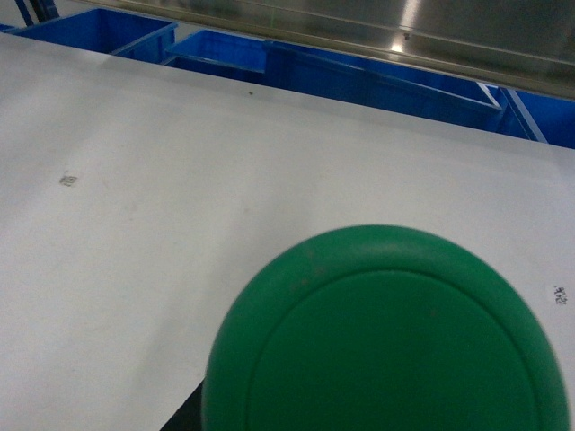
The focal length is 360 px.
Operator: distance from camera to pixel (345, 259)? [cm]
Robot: 6.5
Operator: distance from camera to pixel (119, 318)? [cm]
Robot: 26.3
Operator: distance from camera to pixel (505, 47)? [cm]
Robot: 35.6
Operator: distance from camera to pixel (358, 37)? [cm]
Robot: 38.0
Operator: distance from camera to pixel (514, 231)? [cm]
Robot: 36.1
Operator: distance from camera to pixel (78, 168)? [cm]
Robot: 35.7
